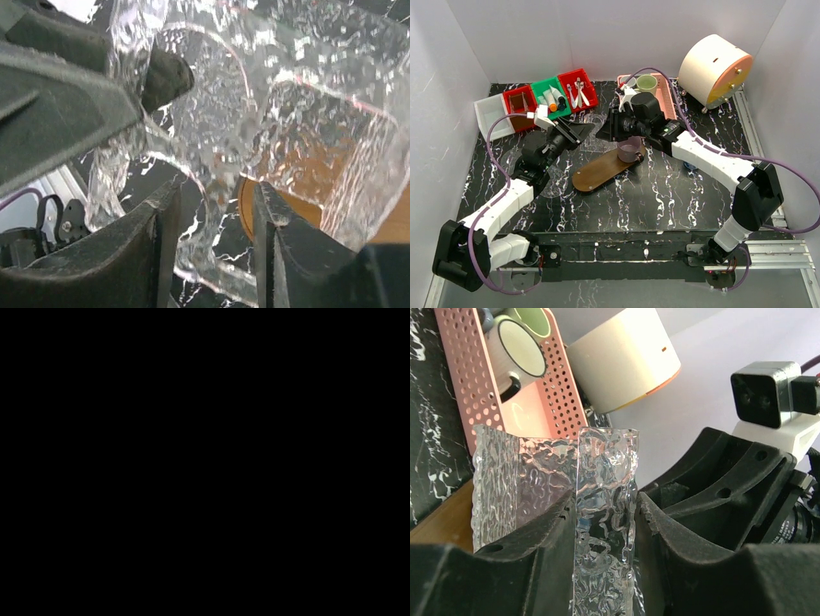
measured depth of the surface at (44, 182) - 65.9 centimetres.
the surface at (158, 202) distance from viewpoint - 12.0 centimetres.
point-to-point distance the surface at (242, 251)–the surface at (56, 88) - 31.5 centimetres.
